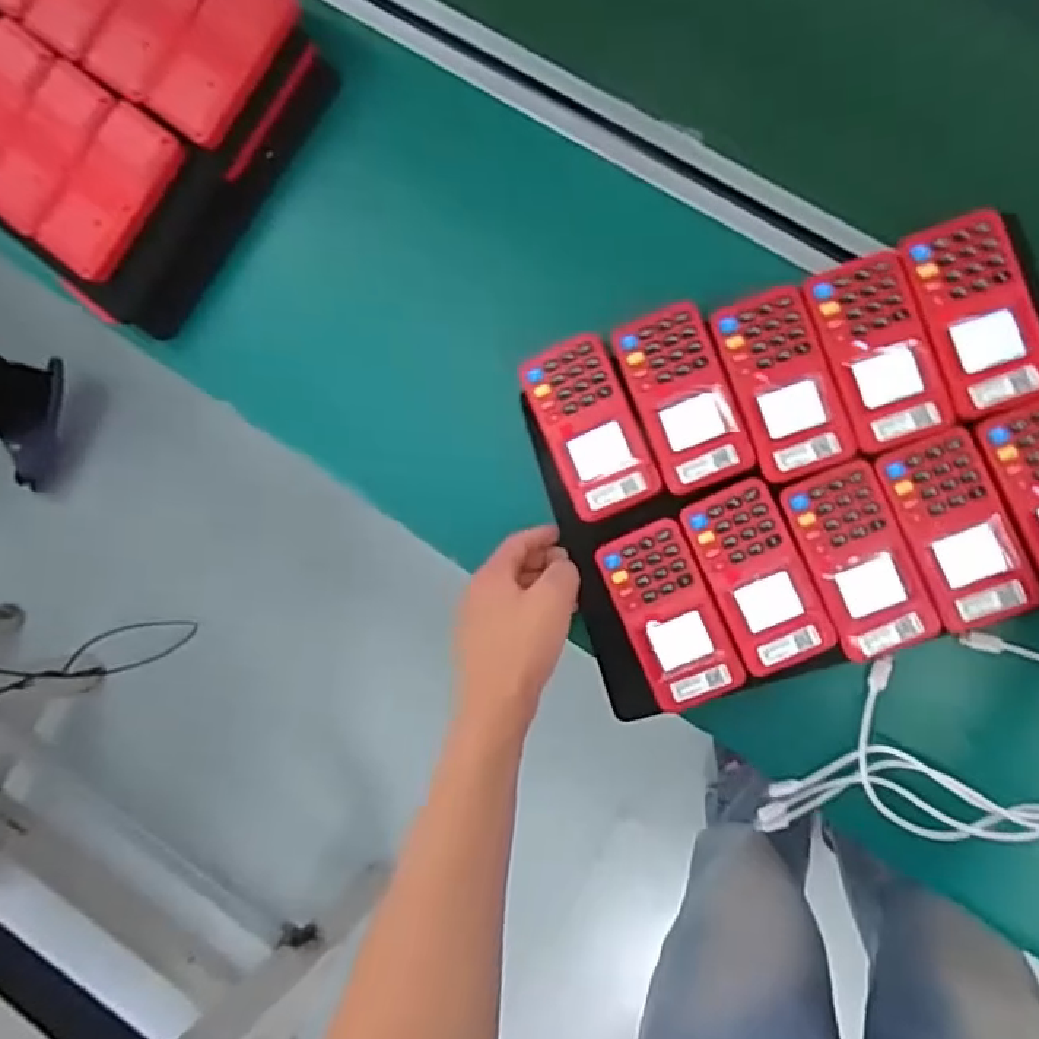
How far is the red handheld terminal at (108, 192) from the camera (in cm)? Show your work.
Edges: (156, 122), (63, 266)
True size ≈ 12.2 cm
Size in pixels = sqrt((156 - 63)^2 + (266 - 122)^2) = 171 px
Focal length ≈ 830 px
Depth = focal length * true size / size in pixels = 830 * 12.2 / 171 = 59.2 cm
